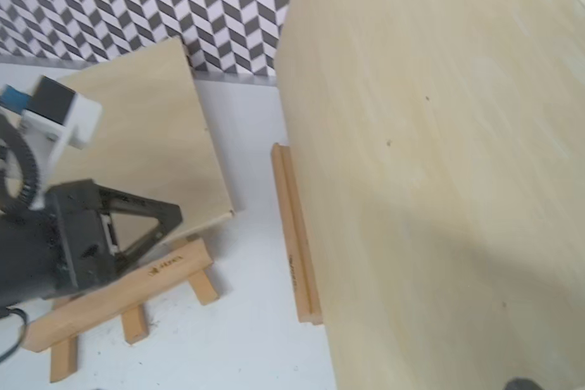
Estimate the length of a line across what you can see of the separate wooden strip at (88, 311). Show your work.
Actual size ~ 20.2 cm
Edges: (22, 344), (207, 252)
Apparent size = sqrt((207 - 22)**2 + (344 - 252)**2) = 207 px
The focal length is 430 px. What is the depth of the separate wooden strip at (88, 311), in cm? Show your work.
Distance = focal length * actual size / apparent size = 430 * 20.2 / 207 = 42.0 cm
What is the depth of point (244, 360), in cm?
41.6
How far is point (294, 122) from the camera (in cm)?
49.8
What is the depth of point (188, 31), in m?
0.625
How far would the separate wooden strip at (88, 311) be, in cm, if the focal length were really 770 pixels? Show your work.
Distance = focal length * actual size / apparent size = 770 * 20.2 / 207 = 75.1 cm
